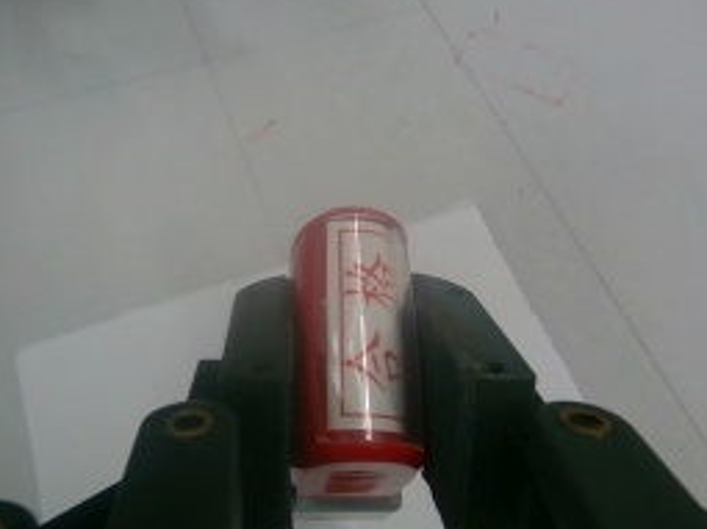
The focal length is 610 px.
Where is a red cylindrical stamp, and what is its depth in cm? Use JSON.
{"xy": [356, 444], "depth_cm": 8.4}
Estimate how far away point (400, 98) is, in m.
0.22
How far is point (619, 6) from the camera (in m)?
0.24
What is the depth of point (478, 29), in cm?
23.7
